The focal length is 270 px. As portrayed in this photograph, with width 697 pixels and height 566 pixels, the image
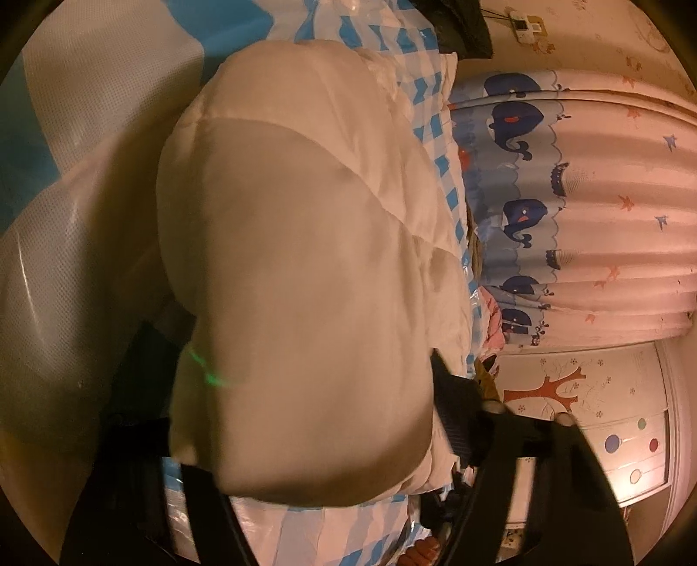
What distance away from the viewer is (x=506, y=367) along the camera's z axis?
1.430 m

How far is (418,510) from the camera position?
0.303 m

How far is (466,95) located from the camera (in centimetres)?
57.7

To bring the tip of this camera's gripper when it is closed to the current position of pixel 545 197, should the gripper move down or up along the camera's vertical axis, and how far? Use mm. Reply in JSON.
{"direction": "up", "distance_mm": 346}

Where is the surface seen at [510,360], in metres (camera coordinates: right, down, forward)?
(1.047, 0.487, 1.440)

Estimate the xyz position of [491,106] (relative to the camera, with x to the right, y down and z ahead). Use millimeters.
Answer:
(435, -533, 587)

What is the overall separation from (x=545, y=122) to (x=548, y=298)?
2.667 feet

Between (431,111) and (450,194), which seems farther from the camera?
(450,194)

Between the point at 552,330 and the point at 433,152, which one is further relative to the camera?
the point at 552,330

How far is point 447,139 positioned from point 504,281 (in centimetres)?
74.3

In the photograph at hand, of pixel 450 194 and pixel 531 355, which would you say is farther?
pixel 531 355

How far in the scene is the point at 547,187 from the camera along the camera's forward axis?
71.1 centimetres

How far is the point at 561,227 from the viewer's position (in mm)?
774

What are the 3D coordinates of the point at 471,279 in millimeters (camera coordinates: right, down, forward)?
(377, -16, 748)

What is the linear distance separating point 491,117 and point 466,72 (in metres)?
0.165

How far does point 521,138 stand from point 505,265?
0.544 m

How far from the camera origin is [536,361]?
134.1 centimetres

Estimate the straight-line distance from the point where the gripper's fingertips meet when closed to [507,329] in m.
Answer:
1.506

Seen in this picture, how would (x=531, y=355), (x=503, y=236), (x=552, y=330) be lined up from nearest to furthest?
1. (x=503, y=236)
2. (x=552, y=330)
3. (x=531, y=355)

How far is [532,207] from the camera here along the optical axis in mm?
763

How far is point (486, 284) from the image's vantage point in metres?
1.042

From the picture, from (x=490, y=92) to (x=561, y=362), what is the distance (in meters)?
1.571

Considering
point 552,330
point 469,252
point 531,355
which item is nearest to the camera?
point 469,252

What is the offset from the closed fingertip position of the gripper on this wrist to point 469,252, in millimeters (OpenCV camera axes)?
(363, -129, 601)

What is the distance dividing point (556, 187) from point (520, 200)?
0.163 meters

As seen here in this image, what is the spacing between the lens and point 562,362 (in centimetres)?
123.3
